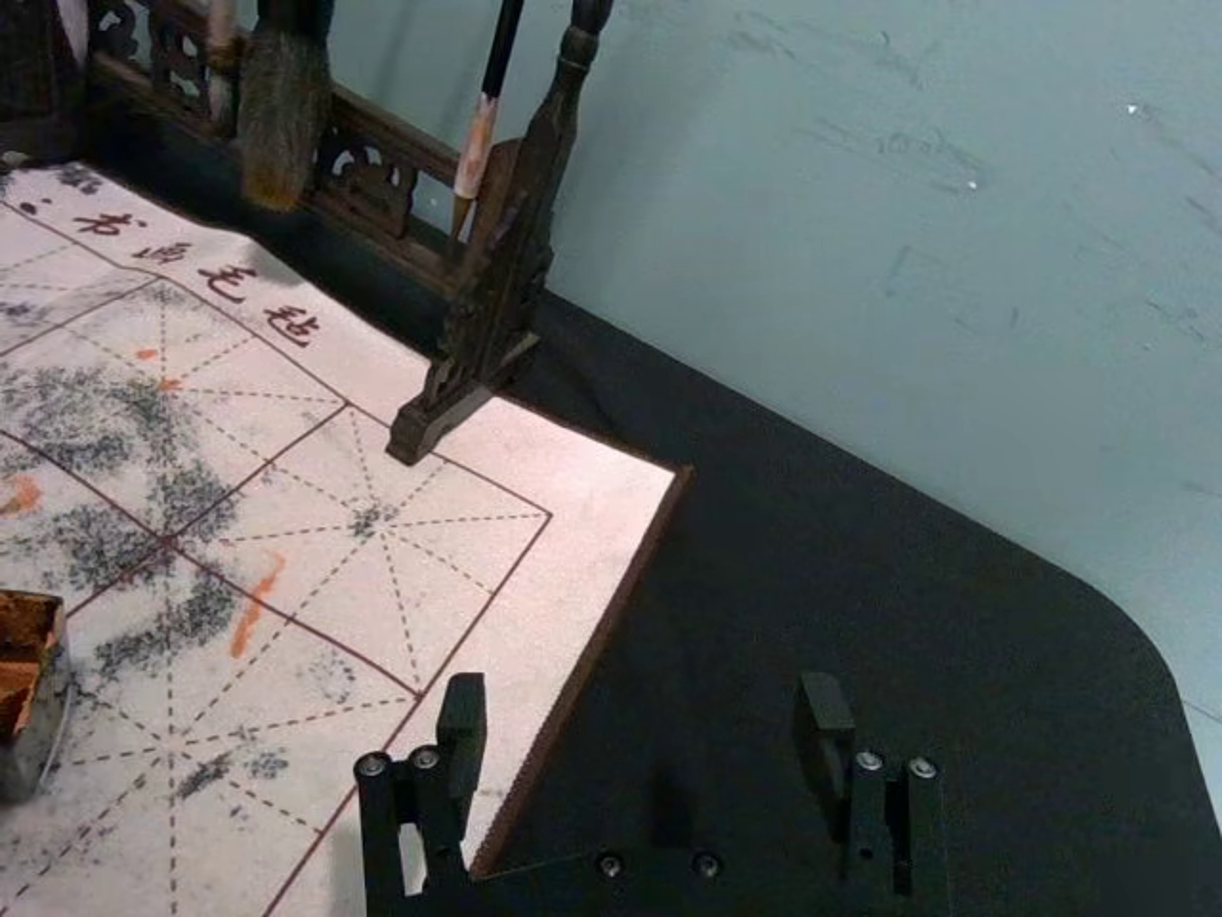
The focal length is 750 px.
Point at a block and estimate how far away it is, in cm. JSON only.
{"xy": [29, 705], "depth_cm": 16.8}
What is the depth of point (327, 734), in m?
0.223
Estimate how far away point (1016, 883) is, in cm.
25.6
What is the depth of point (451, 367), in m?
0.301
